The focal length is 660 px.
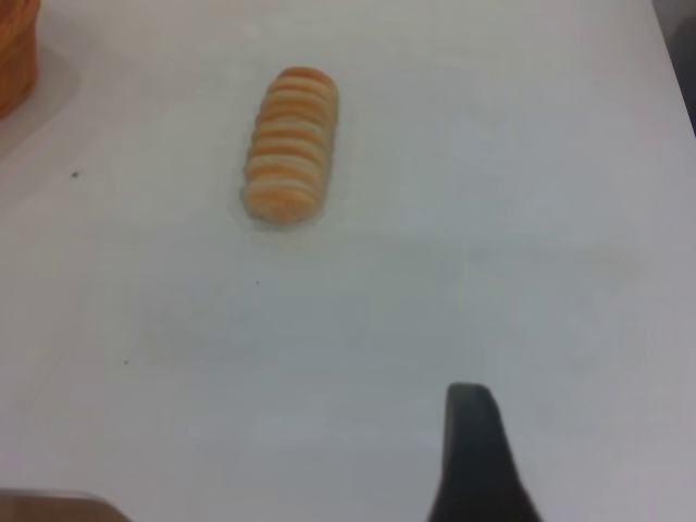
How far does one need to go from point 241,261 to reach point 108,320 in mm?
99

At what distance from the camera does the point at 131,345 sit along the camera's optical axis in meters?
0.446

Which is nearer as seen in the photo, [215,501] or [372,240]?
[215,501]

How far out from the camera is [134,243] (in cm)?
48.6

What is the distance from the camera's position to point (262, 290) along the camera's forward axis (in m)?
0.469

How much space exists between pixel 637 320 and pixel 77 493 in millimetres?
382

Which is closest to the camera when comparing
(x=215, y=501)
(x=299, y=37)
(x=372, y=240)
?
(x=215, y=501)

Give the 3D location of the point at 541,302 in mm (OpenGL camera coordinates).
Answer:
(140, -26, -469)

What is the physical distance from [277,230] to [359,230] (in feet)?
0.201

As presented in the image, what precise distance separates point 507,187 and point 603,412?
0.184m

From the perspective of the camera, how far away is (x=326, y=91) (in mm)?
514

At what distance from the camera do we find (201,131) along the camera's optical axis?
0.544 m

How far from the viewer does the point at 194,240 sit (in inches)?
19.22

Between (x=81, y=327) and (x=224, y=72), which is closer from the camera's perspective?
(x=81, y=327)

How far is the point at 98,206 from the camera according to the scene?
50.2 cm

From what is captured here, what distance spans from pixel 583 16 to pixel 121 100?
1.394 feet

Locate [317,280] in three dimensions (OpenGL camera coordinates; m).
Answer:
(-0.018, -0.010, -0.474)

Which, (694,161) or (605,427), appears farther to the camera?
(694,161)

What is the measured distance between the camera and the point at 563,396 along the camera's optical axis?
0.435 metres

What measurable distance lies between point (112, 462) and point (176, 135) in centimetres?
26.2

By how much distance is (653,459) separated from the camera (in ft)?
1.362

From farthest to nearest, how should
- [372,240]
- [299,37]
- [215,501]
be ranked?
1. [299,37]
2. [372,240]
3. [215,501]

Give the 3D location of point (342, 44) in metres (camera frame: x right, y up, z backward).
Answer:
(0.000, 0.201, -0.598)
